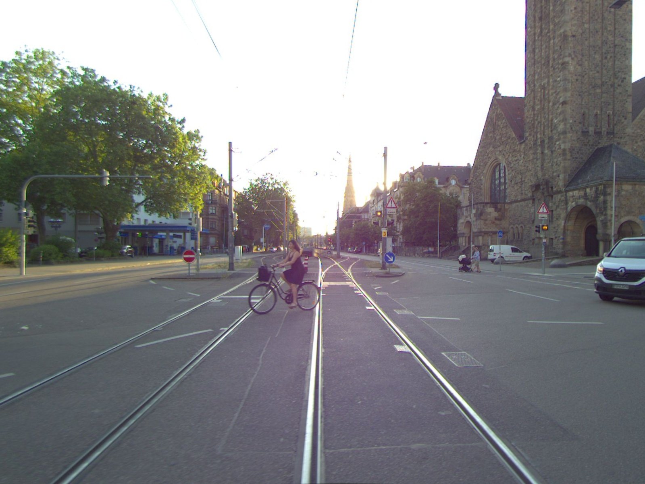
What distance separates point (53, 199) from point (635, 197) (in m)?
51.1

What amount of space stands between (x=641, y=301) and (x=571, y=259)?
77.0 ft

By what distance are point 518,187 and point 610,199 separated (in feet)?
51.4

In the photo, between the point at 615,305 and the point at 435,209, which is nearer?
the point at 615,305

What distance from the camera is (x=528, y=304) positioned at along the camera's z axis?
10.0m

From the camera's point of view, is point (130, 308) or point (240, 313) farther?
point (130, 308)

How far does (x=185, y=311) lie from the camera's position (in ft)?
30.1

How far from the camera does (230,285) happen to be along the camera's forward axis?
1489cm

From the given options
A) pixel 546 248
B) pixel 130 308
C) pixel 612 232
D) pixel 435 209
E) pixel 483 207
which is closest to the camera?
pixel 130 308

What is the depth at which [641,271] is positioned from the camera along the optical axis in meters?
10.7

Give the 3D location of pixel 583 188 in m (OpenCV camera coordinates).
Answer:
(23.19, -4.56, 34.05)

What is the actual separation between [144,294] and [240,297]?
3.41 meters

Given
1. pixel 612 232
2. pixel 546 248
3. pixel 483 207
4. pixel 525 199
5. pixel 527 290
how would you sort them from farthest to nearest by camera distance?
pixel 483 207
pixel 525 199
pixel 546 248
pixel 612 232
pixel 527 290

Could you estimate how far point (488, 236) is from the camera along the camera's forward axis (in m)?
47.7

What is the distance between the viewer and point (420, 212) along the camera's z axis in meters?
61.6

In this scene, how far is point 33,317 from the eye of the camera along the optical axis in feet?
28.9

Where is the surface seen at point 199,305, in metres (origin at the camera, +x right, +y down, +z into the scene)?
(-3.05, 1.54, 10.11)

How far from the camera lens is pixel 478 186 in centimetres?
5511

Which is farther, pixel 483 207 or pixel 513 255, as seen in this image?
pixel 483 207

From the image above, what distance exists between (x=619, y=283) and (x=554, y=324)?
543 cm

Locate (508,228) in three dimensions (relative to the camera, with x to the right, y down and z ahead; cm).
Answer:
(2266, -159, 4716)

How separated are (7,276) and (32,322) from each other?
58.4 ft

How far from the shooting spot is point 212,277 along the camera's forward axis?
18.7 m
